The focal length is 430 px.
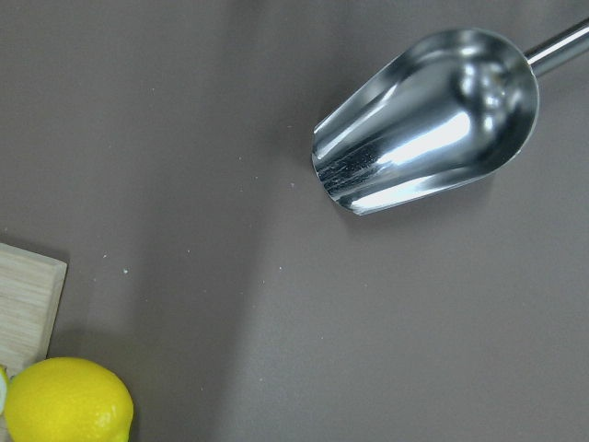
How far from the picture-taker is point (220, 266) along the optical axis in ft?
1.05

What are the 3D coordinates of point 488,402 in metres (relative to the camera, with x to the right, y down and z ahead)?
(0.143, 0.136, 0.315)

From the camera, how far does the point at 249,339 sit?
322mm

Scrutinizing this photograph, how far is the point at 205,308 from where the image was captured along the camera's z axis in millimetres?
323

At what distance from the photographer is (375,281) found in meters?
0.32

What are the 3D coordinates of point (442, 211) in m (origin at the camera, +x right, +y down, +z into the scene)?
(0.107, -0.006, 0.310)

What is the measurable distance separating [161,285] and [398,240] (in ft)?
0.60

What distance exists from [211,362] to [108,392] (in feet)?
0.24

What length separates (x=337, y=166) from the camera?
0.980 feet

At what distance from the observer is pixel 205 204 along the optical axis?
31.9cm

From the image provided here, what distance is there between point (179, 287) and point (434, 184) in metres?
0.20

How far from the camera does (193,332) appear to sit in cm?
32.4

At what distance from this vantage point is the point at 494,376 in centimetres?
31.4

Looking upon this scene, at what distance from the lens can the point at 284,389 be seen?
0.32m

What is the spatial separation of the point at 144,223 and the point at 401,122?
0.20m

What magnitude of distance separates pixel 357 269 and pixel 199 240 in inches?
4.74

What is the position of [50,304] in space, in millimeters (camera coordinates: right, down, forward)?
(-183, 63, 316)

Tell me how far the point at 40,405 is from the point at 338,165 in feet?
0.83
